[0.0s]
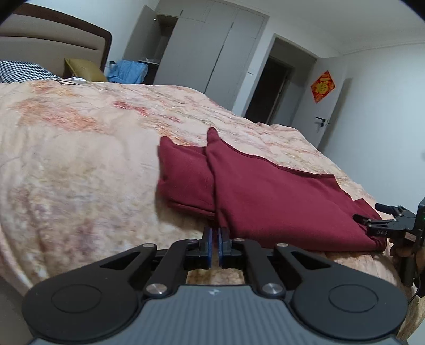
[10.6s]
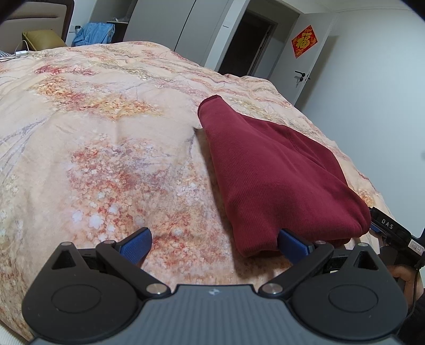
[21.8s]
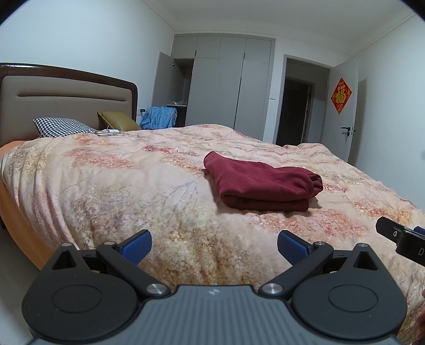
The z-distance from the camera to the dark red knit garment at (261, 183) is 0.4 m.
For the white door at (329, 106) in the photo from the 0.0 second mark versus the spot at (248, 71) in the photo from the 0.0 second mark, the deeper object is the spot at (248, 71) in the photo from the 0.0 second mark.
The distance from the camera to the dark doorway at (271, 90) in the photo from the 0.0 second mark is 4.2 m.
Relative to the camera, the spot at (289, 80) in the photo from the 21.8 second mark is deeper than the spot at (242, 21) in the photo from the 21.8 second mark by 1.3 m.
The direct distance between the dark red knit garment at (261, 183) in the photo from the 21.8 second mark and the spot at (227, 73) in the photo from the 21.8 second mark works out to 3.2 m.
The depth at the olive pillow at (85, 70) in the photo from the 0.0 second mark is 1.2 m.
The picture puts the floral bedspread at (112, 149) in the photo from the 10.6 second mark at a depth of 0.2 m.
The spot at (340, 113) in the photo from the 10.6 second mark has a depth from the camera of 1.8 m.
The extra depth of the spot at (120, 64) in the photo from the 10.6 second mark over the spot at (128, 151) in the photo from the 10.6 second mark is 0.4 m.
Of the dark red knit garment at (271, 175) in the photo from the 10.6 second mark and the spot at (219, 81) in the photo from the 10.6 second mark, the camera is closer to the dark red knit garment at (271, 175) in the photo from the 10.6 second mark.
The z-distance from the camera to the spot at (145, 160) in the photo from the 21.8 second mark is 0.6 m.
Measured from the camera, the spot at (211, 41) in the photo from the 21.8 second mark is 2.8 m away.
